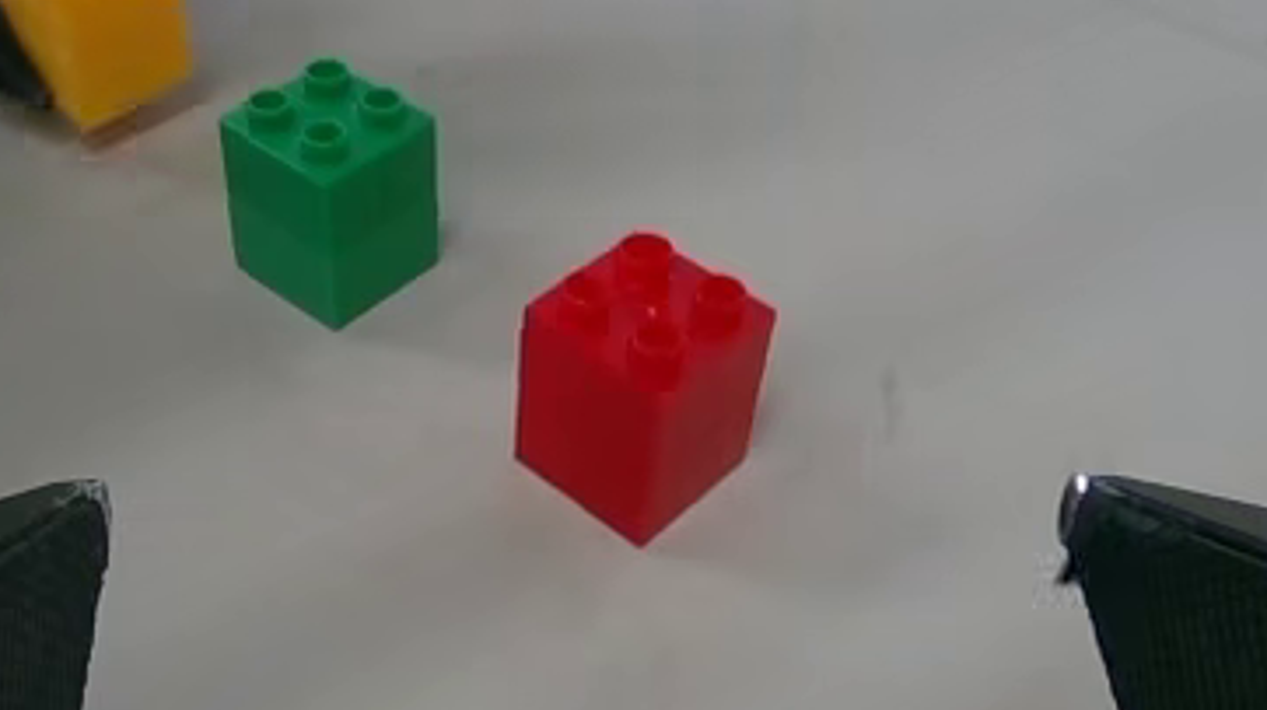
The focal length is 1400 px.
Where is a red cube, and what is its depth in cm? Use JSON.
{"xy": [645, 375], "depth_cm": 21.2}
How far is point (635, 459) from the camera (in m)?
0.221
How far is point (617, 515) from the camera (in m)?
0.231
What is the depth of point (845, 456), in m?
0.246
